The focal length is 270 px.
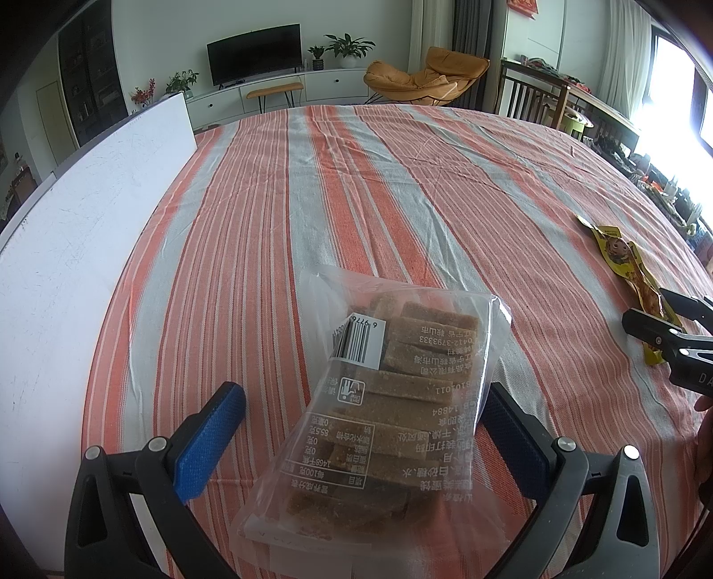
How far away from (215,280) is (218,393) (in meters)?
0.080

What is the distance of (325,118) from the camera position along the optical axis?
323 mm

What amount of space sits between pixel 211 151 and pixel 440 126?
1.037 ft

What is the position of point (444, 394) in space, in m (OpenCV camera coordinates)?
(0.028, 0.029, 0.085)

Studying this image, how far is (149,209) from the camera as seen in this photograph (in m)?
0.194

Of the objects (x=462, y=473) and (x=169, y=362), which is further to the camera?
(x=169, y=362)

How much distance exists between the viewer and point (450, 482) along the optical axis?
0.064 m

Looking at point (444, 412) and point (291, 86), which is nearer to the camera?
point (444, 412)

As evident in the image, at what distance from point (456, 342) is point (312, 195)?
0.156 meters

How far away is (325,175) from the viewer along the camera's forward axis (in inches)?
8.47

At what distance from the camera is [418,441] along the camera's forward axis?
2.92 inches

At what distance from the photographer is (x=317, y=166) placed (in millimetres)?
226

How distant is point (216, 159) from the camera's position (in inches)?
10.26

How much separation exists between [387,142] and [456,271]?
201 mm

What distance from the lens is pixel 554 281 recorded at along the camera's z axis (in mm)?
146

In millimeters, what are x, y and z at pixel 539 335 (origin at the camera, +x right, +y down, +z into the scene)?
(96, 15, 124)

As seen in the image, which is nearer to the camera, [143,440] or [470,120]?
[143,440]

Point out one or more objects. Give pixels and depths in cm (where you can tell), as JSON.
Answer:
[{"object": "white board", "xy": [80, 232]}, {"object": "orange-and-grey striped cloth", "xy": [357, 187], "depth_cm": 20.3}]
